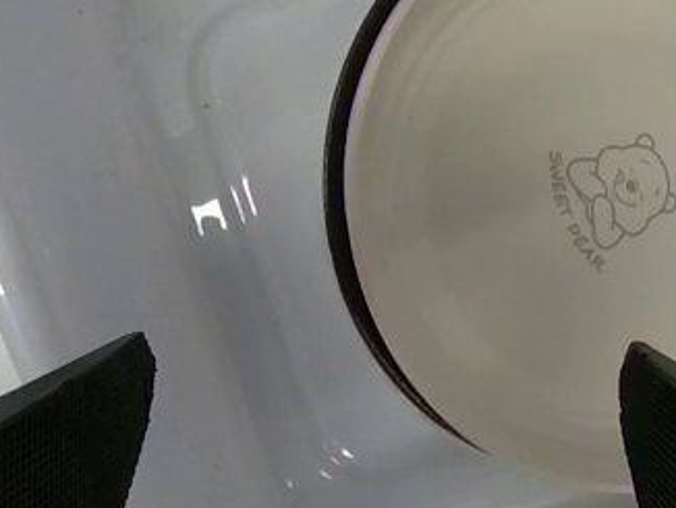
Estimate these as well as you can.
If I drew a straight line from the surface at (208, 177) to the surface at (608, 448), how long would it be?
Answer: approx. 17.6cm
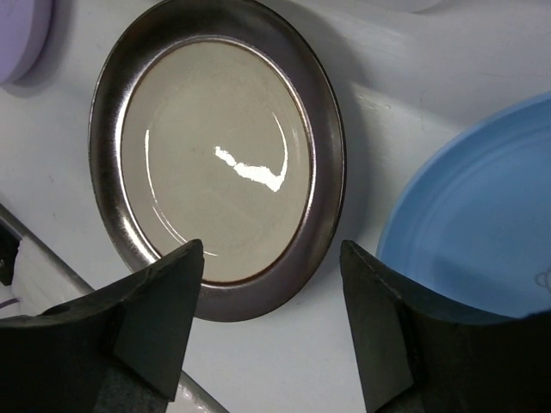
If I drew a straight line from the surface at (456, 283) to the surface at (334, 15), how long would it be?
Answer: approx. 17.4cm
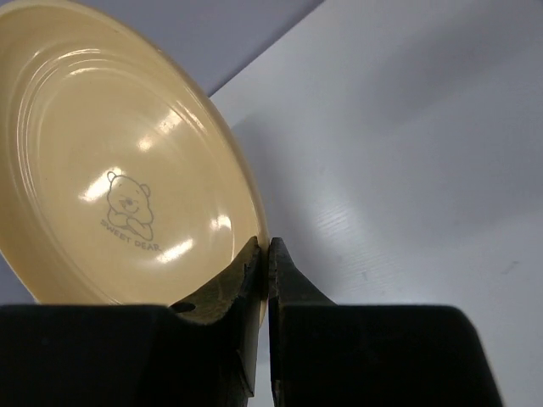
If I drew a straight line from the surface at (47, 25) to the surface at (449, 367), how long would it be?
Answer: approx. 18.3cm
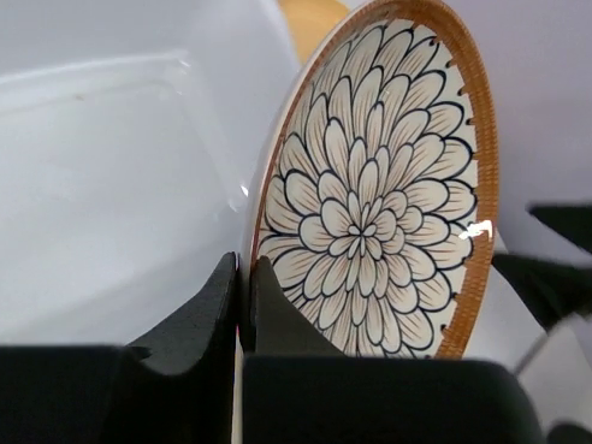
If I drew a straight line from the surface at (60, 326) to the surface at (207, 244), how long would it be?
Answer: approx. 16.3cm
